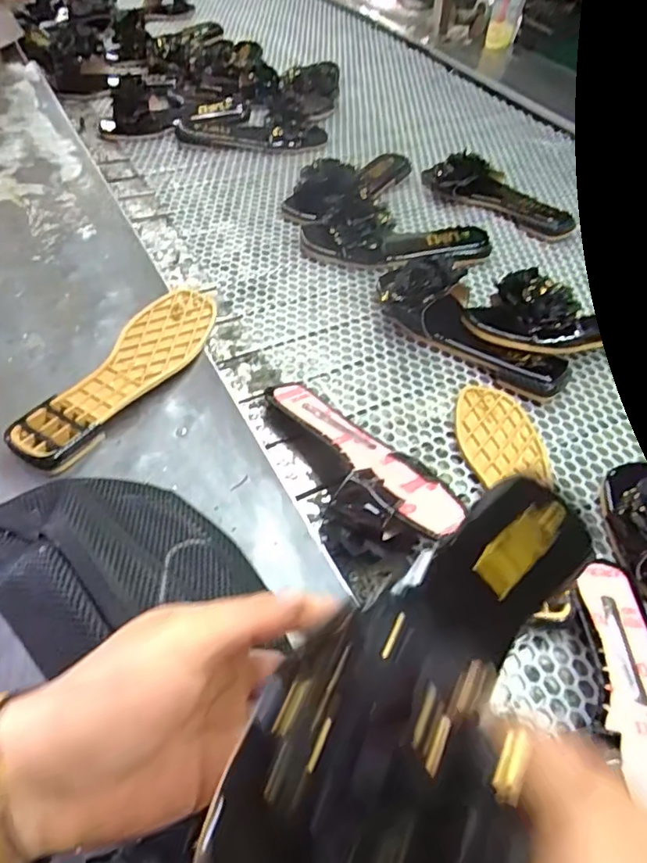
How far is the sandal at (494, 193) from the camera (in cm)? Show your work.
Edges: (422, 171), (574, 229)
Real span ≈ 24.7 cm
Span in pixels = √((574 − 422)² + (229 − 171)²) = 163 px
Focal length ≈ 550 px
Depth = focal length × real span / span in pixels = 550 × 24.7 / 163 = 83.3 cm
